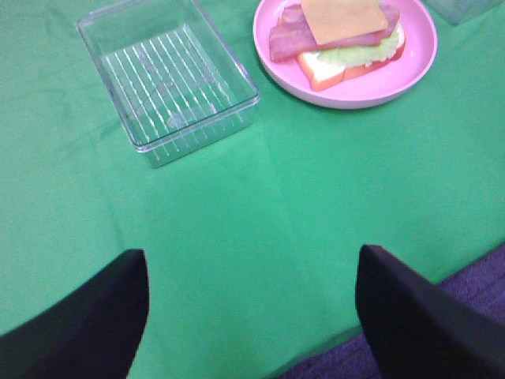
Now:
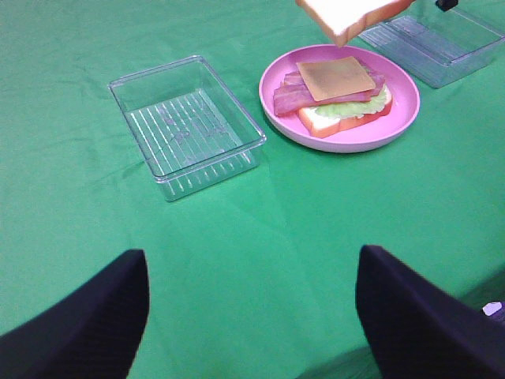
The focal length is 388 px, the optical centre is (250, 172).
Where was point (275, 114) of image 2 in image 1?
[271, 60]
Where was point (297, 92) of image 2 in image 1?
[296, 32]
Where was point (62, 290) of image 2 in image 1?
[45, 269]
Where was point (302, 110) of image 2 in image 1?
[302, 56]
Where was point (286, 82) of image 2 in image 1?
[284, 18]
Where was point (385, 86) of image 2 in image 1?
[398, 24]
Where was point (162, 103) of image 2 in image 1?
[142, 44]
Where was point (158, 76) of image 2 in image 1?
[134, 11]
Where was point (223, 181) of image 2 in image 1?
[213, 143]
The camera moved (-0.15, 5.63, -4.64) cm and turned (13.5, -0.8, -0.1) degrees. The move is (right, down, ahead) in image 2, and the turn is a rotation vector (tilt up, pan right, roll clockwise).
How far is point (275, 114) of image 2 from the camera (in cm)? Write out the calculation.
Match in image 1: (271, 60)
Lens distortion: small
Corrected for the turn = (271, 60) rotated by (-13.5, 0.8, 0.1) degrees = (276, 154)
Shift in y = 154 − 114 = 40 px
Pixels from centre = 154 − 172 = -18 px
Depth = (focal length × move down − pixels from centre × move ahead) ÷ shift = (388 × 5.63 − (-18) × (-4.64)) ÷ 40 = (2184.44 − 83.52) ÷ 40 = 2100.92 ÷ 40 = 52.5 cm
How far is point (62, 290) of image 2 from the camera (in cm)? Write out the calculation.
Match in image 1: (45, 269)
Lens distortion: small
Corrected for the turn = (45, 269) rotated by (-13.5, 0.8, 0.1) degrees = (33, 373)
Shift in y = 373 − 290 = 83 px
Pixels from centre = 373 − 172 = 201 px
Depth = (focal length × move down − pixels from centre × move ahead) ÷ shift = (388 × 5.63 − 201 × (-4.64)) ÷ 83 = (2184.44 − (-932.64)) ÷ 83 = 3117.08 ÷ 83 = 37.6 cm
